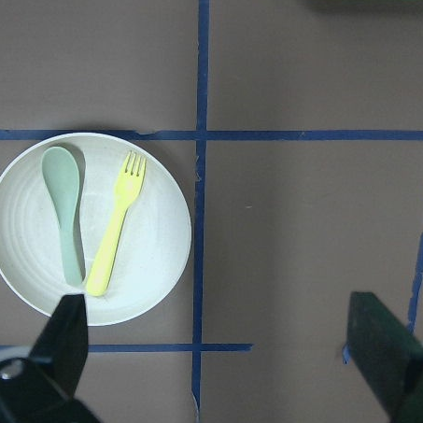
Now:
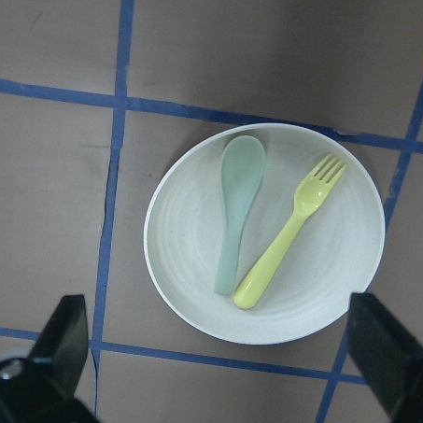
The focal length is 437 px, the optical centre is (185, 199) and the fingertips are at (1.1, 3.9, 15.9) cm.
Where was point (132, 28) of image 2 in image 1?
out of view
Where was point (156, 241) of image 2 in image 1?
[6, 247]
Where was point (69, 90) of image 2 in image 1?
out of view
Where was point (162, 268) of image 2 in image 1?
[16, 270]
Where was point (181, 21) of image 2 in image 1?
out of view
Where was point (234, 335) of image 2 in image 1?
[94, 320]
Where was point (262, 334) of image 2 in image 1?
[114, 315]
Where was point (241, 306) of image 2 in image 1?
[94, 294]
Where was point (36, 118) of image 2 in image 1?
out of view
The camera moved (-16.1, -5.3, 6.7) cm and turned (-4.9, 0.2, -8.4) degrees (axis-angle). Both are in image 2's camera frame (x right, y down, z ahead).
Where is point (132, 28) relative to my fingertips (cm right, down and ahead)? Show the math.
In image 1: out of view, so can't triangulate
Estimated depth: about 33.4 cm
Right of the camera = (x - centre x) * depth / focal length = (132 - 185) * 33.4 / 437 = -4.1 cm
Down from the camera = (y - centre y) * depth / focal length = (28 - 199) * 33.4 / 437 = -13.1 cm
From the fingertips = (right, down, depth) - fingertips = (-4.1, -13.1, 33.4) - (1.1, 3.9, 15.9) = (-5.2, -17.0, 17.5) cm
Would the fingertips close on that exact spot? no
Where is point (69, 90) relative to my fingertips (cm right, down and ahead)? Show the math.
In image 1: out of view, so can't triangulate
Estimated depth: about 34.9 cm
Right of the camera = (x - centre x) * depth / focal length = (69 - 185) * 34.9 / 437 = -9.3 cm
Down from the camera = (y - centre y) * depth / focal length = (90 - 199) * 34.9 / 437 = -8.7 cm
From the fingertips = (right, down, depth) - fingertips = (-9.3, -8.7, 34.9) - (1.1, 3.9, 15.9) = (-10.4, -12.6, 19.0) cm
Would the fingertips close on that exact spot? no
